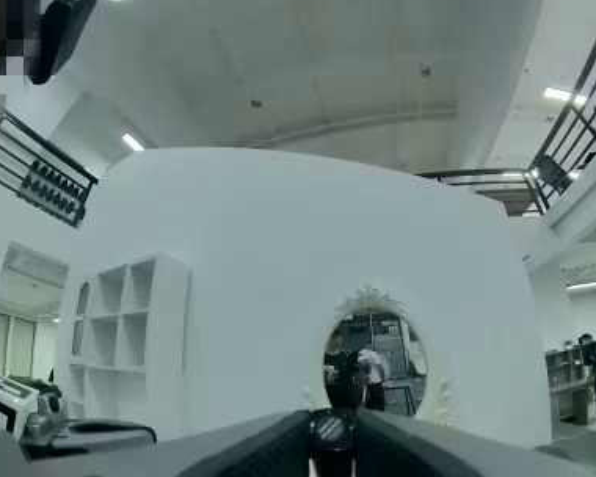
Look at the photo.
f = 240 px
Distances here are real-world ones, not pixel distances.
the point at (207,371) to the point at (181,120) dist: 542 centimeters
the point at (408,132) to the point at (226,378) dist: 554 centimeters
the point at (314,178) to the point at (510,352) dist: 140 centimeters
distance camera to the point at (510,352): 70 centimeters
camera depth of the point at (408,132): 479 centimeters
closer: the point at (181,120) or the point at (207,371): the point at (207,371)
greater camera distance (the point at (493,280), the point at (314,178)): the point at (314,178)
